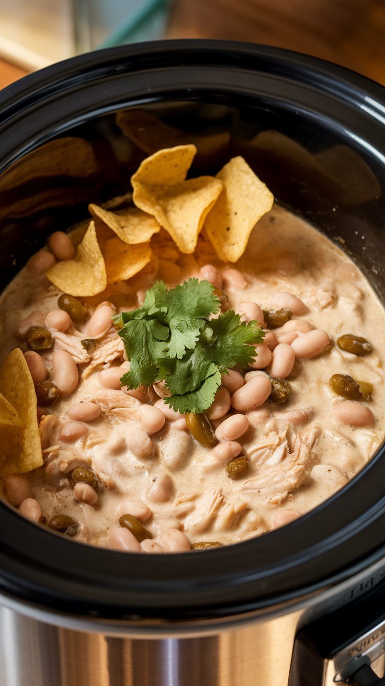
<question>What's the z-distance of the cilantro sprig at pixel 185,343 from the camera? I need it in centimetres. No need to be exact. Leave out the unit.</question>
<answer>58</answer>
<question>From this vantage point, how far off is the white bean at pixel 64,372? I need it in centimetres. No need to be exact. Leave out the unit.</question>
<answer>59</answer>
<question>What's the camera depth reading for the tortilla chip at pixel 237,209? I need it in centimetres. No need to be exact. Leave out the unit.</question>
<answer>64</answer>
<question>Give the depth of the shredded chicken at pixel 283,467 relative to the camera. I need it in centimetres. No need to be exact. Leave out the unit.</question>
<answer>56</answer>
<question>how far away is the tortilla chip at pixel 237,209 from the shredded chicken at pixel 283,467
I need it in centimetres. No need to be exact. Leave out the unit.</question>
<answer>16</answer>
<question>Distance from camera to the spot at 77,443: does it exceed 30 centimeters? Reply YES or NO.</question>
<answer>YES.</answer>
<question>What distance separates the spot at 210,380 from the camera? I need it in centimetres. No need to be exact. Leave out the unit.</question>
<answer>57</answer>
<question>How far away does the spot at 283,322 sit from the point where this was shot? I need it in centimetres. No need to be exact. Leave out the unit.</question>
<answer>63</answer>
